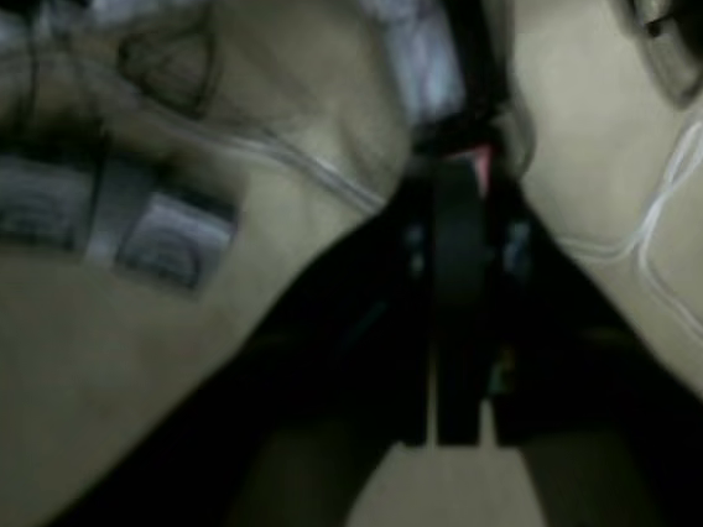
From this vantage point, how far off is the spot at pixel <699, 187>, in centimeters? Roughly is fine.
26
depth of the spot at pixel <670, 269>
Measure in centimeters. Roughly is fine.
28
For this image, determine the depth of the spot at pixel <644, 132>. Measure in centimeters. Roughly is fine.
25
